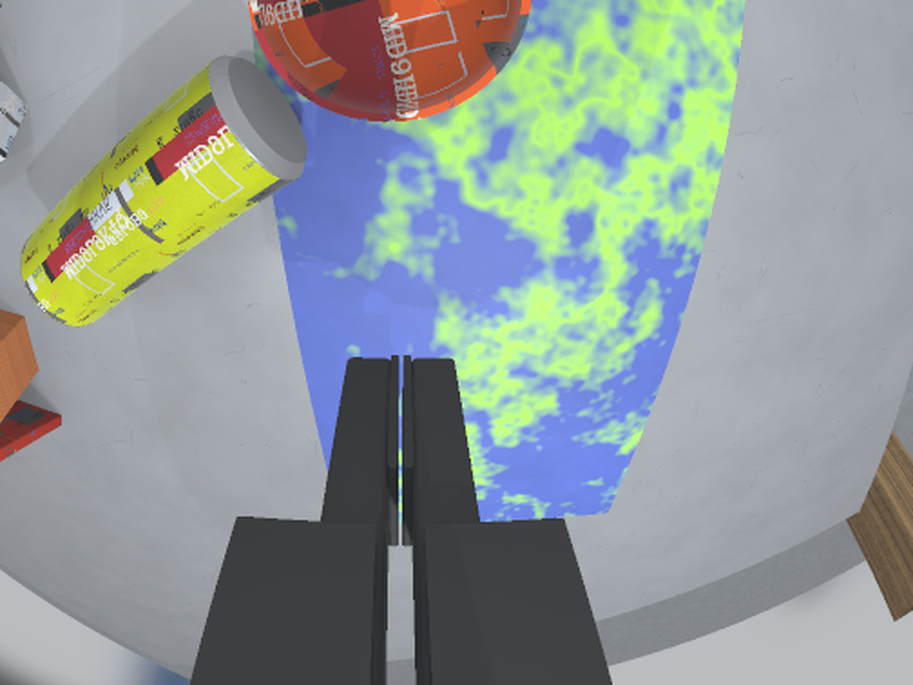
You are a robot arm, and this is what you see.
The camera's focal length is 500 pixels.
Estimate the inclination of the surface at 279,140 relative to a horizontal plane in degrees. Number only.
90
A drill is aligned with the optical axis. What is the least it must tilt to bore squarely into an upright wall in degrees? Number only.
53
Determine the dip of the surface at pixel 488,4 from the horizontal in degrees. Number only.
51
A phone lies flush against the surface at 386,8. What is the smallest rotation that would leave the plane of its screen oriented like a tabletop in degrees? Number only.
0
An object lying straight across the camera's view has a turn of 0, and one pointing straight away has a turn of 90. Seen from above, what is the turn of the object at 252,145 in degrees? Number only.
26
